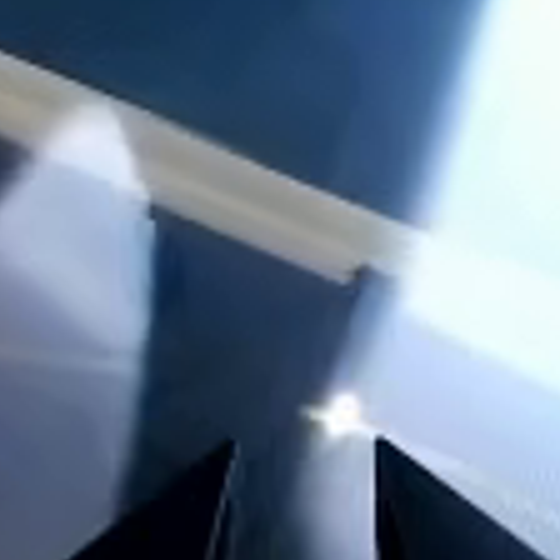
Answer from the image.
[request] Which of the point at (62,427) and the point at (427,327) is the camera farther from?
[reply] The point at (62,427).
[request] Do you think the point at (402,322) or the point at (167,462) is closer to the camera?
[reply] The point at (402,322).
[request] Depth reading at the point at (67,457)?
[reply] About 0.336 m.
[request] What's the distance between the point at (67,457) and the point at (102,217)?
[reply] About 0.080 m.
[request] How far is the point at (102,217) from me, looking through this camera?
[reply] About 0.298 m.
[request] Measure how far the point at (427,327) and the point at (402,322) are from each other.
[reply] About 0.006 m.
[request] Compute the norm of the vector from the point at (167,462) to the point at (62,427).
[reply] About 0.034 m.
